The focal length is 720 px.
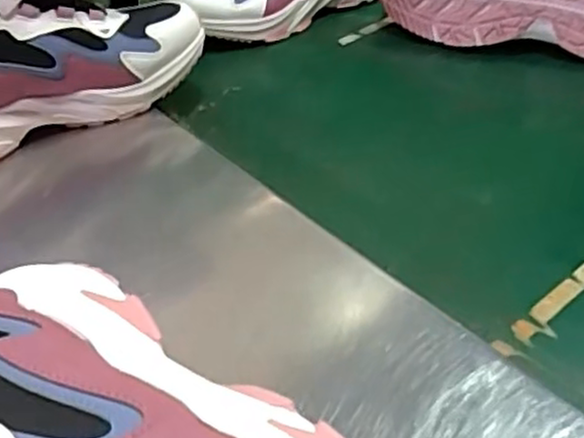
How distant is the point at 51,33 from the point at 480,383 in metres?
0.338

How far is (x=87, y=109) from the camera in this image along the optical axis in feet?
1.675

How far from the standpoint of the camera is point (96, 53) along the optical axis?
1.605 ft

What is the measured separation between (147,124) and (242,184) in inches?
4.51

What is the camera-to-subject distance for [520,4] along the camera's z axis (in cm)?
62.4

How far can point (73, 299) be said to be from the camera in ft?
0.910

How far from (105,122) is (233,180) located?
121 millimetres

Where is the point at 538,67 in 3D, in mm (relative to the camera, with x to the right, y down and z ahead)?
(215, -134, 641)

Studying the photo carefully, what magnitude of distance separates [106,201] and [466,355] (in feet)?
0.963

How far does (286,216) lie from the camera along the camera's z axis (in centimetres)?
43.9

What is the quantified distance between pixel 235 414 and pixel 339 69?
0.472 meters

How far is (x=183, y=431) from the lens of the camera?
0.214 meters

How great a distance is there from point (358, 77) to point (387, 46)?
0.172ft

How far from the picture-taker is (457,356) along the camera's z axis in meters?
0.356

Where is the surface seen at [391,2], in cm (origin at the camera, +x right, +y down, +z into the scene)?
(9.2, -20.1, 66.0)

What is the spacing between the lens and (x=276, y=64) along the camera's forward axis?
661mm

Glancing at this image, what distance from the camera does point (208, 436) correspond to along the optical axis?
0.213 metres

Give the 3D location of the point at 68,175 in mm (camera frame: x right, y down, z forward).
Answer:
(-166, -32, 524)
